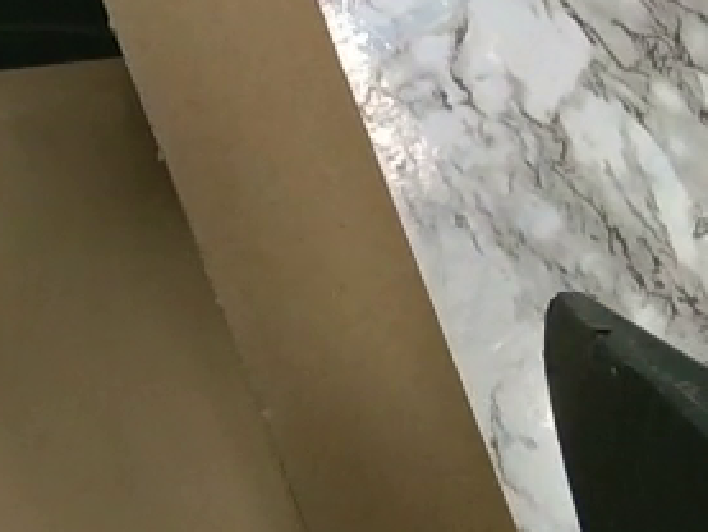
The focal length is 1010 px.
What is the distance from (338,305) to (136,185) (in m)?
0.164

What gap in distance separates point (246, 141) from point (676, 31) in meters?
0.203

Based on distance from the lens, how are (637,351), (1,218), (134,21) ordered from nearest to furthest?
1. (637,351)
2. (134,21)
3. (1,218)

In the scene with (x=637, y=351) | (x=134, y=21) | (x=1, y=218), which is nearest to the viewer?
(x=637, y=351)

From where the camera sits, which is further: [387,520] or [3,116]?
[3,116]

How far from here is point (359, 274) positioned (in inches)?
5.82

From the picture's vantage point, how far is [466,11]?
305 mm

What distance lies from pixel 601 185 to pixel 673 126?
0.091ft

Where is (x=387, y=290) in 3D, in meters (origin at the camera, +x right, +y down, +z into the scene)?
(0.005, 0.003, 0.149)

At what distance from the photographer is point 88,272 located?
29.7 centimetres

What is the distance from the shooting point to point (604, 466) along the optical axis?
12.5 cm

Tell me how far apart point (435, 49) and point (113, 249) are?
0.375ft

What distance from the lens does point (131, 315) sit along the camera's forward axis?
29.7 cm

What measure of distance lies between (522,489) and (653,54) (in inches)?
5.27

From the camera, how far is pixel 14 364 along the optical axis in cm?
29.6

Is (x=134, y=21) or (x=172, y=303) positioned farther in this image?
(x=172, y=303)

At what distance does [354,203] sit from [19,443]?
0.189 m

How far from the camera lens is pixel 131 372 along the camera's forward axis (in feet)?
0.976

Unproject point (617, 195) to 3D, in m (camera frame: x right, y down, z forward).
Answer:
(0.077, -0.021, 0.301)

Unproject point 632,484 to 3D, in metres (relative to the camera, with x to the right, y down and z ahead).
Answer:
(0.031, 0.024, 0.115)

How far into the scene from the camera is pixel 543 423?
297 mm

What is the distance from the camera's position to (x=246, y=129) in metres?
0.143

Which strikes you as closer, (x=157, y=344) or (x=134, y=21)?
(x=134, y=21)
